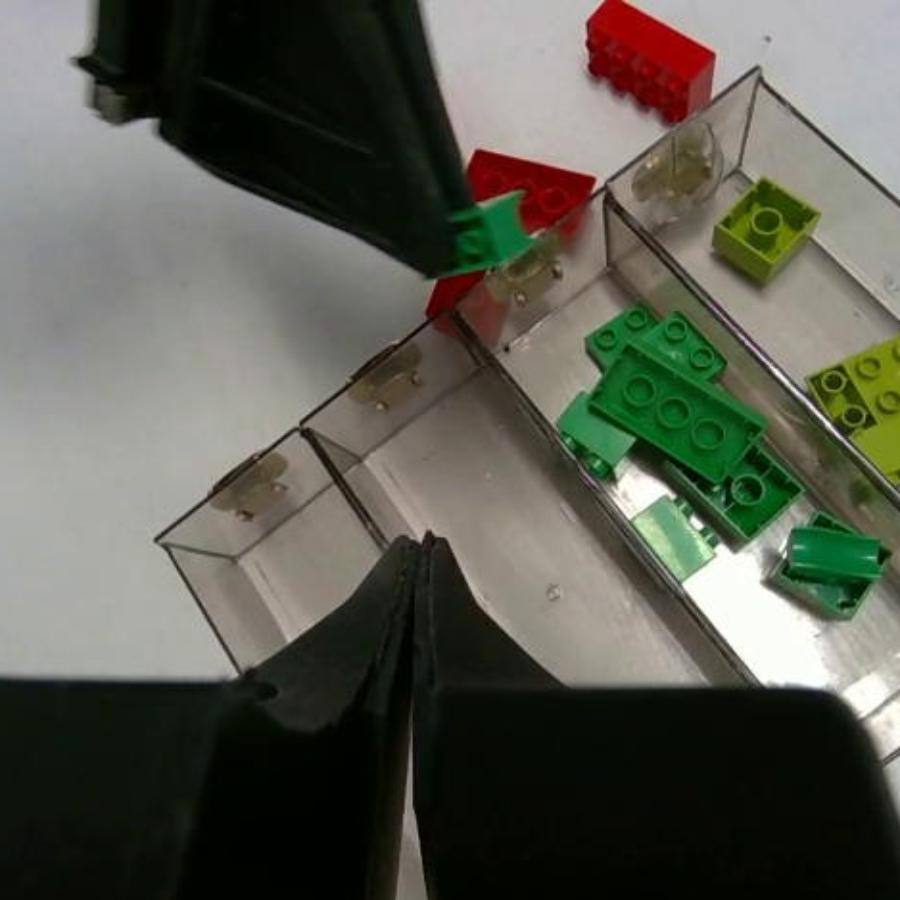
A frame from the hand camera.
1. On the screen, to get to the red lego at (651,62), which vertical direction does the small green lego at (762,231) need to take?
a) up
b) down
a
2. To avoid the small green lego at (762,231), does the gripper go right or left?
a) right
b) left
b
3. Hey, can you tell whether the red lego at (651,62) is left or right of the gripper in this picture?
a) left
b) right
b
